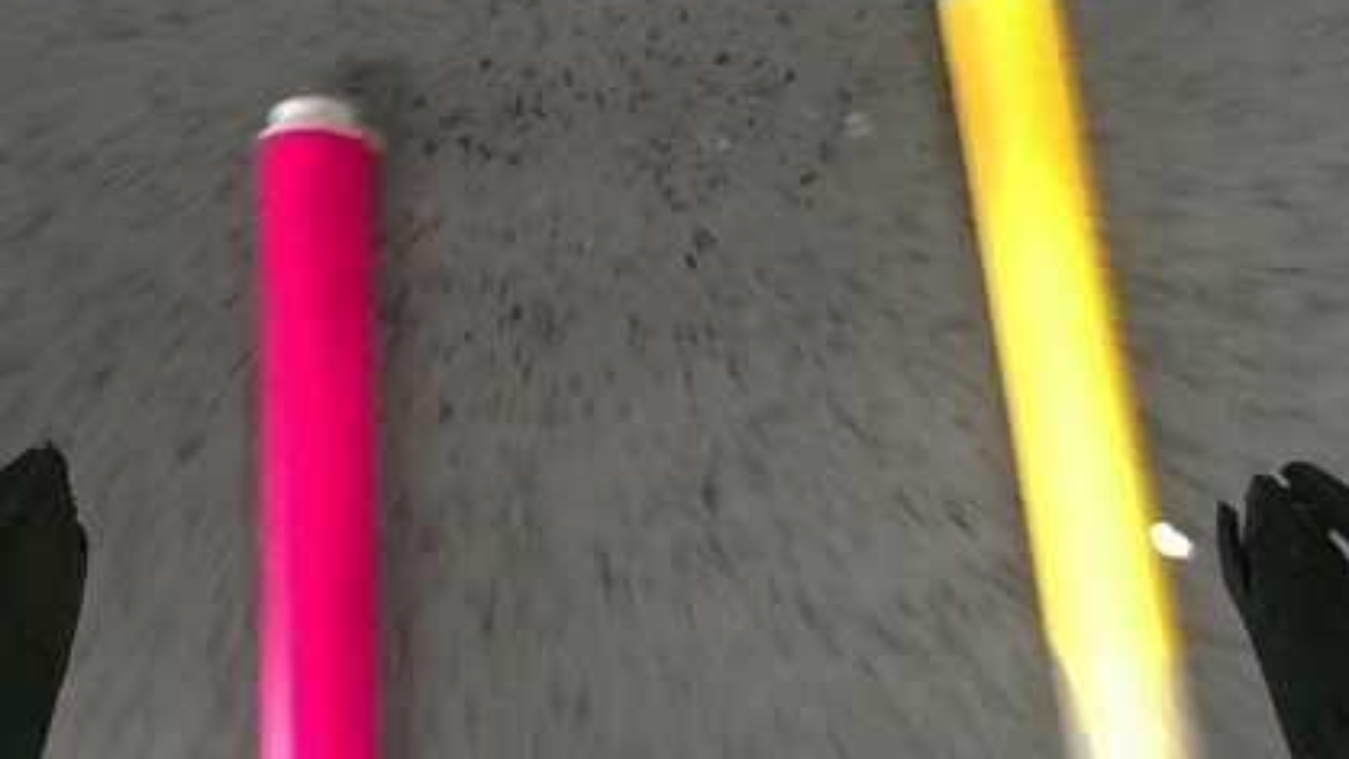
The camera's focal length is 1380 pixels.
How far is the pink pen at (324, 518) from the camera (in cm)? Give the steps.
Actual size ≈ 1.6 cm
Edge pixels: (256, 518), (375, 518)
Apparent size = 375 − 256 = 119 px
Depth = focal length × actual size / apparent size = 1380 × 1.6 / 119 = 18.6 cm
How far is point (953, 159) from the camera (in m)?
0.201
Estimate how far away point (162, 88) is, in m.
0.214
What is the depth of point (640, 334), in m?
0.199
